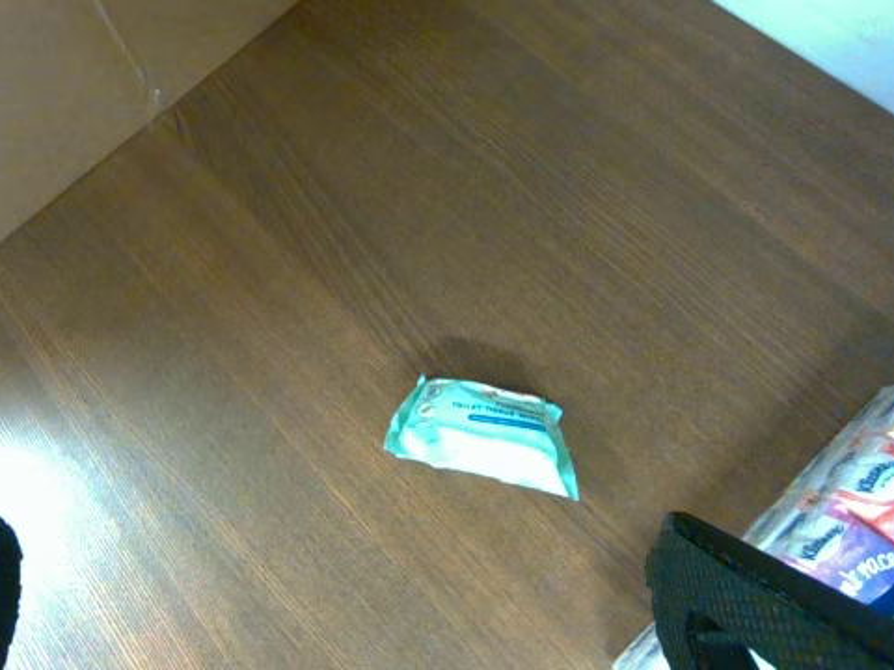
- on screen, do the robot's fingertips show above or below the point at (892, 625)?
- Above.
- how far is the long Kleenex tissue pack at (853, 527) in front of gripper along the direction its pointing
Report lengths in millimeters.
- 188 mm.
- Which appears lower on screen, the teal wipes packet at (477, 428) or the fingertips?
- The fingertips.
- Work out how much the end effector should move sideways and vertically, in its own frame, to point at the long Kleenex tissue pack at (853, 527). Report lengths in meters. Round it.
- 0.28 m right, 0.18 m down.
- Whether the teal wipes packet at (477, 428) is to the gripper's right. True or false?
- True.
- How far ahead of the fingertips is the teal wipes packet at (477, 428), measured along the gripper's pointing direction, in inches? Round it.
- 10 in.
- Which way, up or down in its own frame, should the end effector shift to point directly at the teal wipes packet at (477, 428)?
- Down.
